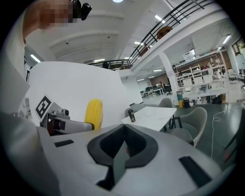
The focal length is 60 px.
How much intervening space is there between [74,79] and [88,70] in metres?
0.49

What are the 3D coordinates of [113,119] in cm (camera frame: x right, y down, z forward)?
(-31.1, 70.4, 167.2)

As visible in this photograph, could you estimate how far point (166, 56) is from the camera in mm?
1816

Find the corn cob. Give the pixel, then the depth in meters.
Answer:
(93, 113), 0.138 meters

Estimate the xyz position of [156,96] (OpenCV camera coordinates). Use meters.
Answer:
(3.573, -0.092, 5.813)

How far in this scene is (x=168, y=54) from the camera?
2.39 m

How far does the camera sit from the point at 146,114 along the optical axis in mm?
934

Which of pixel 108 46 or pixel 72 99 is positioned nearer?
pixel 72 99

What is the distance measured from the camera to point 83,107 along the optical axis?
1.37 metres

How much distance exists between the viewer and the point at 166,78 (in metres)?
5.34

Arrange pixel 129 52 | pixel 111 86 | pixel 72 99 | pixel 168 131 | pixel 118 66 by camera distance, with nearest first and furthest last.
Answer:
pixel 168 131, pixel 72 99, pixel 111 86, pixel 118 66, pixel 129 52

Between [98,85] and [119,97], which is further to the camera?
[119,97]

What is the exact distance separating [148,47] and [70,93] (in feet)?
13.03

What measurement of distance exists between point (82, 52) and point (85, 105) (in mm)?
5779

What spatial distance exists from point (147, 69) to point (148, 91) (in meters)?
2.58

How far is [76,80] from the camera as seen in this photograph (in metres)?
1.37

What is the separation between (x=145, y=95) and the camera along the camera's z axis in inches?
266.16

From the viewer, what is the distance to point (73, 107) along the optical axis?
1.25 m
